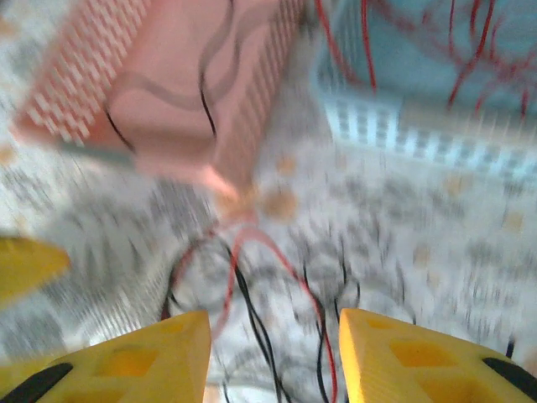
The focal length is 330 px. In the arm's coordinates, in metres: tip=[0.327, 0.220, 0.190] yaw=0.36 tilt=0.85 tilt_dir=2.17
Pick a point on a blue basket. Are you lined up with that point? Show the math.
Blue basket: at (405, 119)
Spot straight below the gripper: (332, 328)
Gap right in the image: about 0.061 m
Gap up in the image: about 0.115 m
Image right, in the arm's axes = (cos(yaw), sin(yaw)) = (cos(0.36), sin(0.36)) = (0.936, 0.352)
Image up, in the arm's axes = (-sin(yaw), cos(yaw)) = (-0.352, 0.936)
Move = gap right * image right + gap up * image up = 0.061 * (0.936, 0.352) + 0.115 * (-0.352, 0.936) = (0.017, 0.129) m
Target = tip + move = (0.327, 0.220) + (0.017, 0.129) = (0.344, 0.349) m
Length of the move = sqrt(0.017^2 + 0.129^2) = 0.130 m
Lined up (within 0.02 m)? 0.130 >= 0.02, so no
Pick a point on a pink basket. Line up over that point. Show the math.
Pink basket: at (132, 67)
Spot straight below the gripper: (332, 328)
Gap right in the image: about -0.206 m
Gap up in the image: about 0.291 m
Image right, in the arm's axes = (cos(yaw), sin(yaw)) = (cos(0.36), sin(0.36)) = (0.936, 0.352)
Image up, in the arm's axes = (-sin(yaw), cos(yaw)) = (-0.352, 0.936)
Move = gap right * image right + gap up * image up = -0.206 * (0.936, 0.352) + 0.291 * (-0.352, 0.936) = (-0.295, 0.200) m
Target = tip + move = (0.327, 0.220) + (-0.295, 0.200) = (0.032, 0.420) m
Length of the move = sqrt((-0.295)^2 + 0.200^2) = 0.356 m
Lined up before the move (within 0.02 m)? 0.356 >= 0.02, so no
